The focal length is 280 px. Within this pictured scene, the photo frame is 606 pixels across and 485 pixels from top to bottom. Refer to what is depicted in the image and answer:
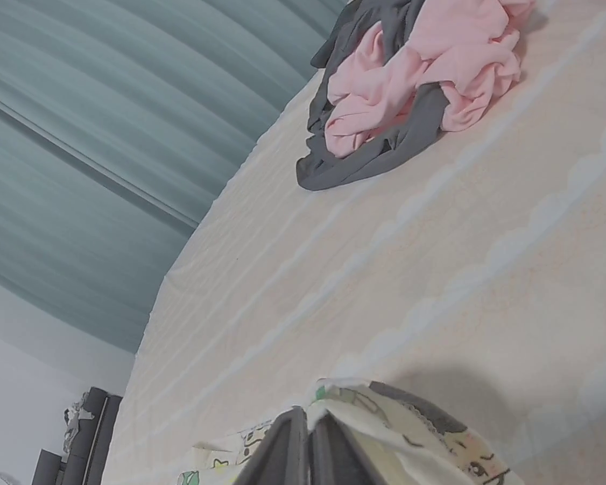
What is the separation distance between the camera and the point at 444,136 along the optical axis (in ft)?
0.67

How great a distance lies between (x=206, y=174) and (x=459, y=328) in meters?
1.54

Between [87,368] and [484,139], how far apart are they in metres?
2.79

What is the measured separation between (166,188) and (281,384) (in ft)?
5.09

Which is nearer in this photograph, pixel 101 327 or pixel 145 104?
pixel 145 104

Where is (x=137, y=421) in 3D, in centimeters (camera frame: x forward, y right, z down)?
(50.6, -38.5, 40.5)

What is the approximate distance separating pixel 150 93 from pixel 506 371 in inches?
63.78

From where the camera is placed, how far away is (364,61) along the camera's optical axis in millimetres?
266

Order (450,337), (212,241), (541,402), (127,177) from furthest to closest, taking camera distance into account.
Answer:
(127,177) → (212,241) → (450,337) → (541,402)

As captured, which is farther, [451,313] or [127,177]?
[127,177]

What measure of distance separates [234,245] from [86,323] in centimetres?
235.8

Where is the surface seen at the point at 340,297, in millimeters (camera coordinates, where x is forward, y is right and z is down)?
(204, 28, 41)

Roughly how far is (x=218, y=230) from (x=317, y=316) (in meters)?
0.64

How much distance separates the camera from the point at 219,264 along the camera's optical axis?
56.3cm

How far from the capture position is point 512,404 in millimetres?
83

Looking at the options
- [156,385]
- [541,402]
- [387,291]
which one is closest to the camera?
[541,402]

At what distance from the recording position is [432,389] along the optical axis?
113 mm

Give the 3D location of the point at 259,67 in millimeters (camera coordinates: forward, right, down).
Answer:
(1224, -207, -843)

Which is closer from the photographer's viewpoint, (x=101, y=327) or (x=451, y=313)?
(x=451, y=313)

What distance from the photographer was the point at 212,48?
114.7cm

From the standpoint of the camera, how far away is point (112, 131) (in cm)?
127.2

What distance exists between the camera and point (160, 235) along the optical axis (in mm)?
1628

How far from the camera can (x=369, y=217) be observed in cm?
23.0
